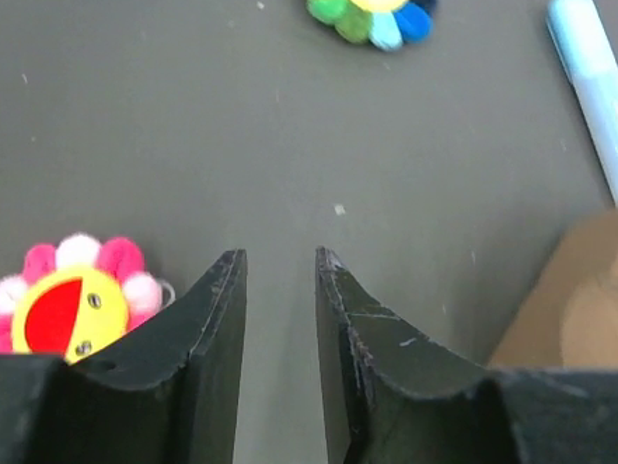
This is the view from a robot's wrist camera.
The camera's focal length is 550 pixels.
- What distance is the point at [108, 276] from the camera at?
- Approx. 187 mm
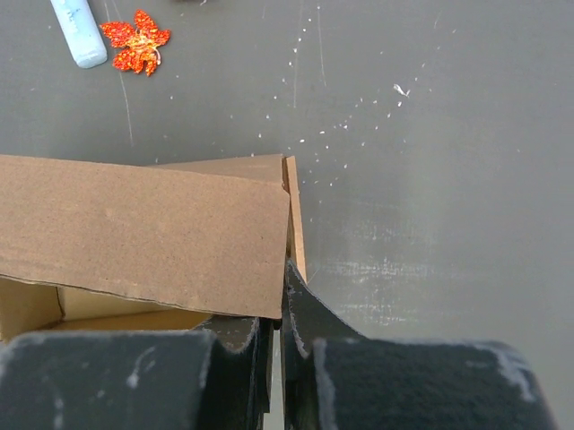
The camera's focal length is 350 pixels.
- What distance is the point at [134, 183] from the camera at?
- Approx. 111 mm
